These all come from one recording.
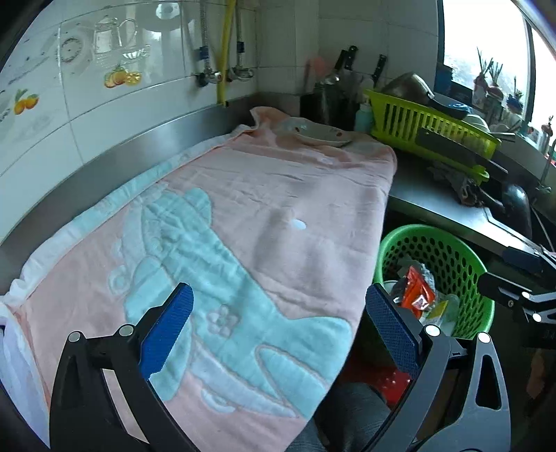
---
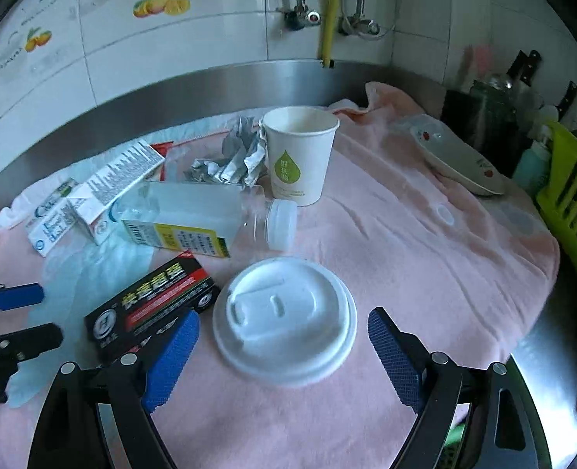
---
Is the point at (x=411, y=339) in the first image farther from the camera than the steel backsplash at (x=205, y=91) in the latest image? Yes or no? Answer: No.
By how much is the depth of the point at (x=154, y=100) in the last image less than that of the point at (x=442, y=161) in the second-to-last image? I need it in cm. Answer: 13.0 centimetres.
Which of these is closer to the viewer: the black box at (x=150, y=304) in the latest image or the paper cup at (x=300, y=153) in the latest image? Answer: The black box.
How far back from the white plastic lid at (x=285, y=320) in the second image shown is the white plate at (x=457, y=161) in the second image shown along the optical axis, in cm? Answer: 18.6 centimetres.
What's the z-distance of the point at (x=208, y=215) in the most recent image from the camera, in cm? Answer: 22.6 centimetres.
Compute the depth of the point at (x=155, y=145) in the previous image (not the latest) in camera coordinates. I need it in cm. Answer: 43.3 centimetres.
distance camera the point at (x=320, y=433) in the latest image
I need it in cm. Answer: 9.7 centimetres.
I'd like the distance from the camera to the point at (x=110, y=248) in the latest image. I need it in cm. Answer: 19.8 centimetres.
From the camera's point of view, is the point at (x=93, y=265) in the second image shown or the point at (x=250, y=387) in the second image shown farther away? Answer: The point at (x=93, y=265) in the second image shown.
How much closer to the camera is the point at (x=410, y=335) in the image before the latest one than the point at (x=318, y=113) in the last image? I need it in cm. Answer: 15.2 centimetres.
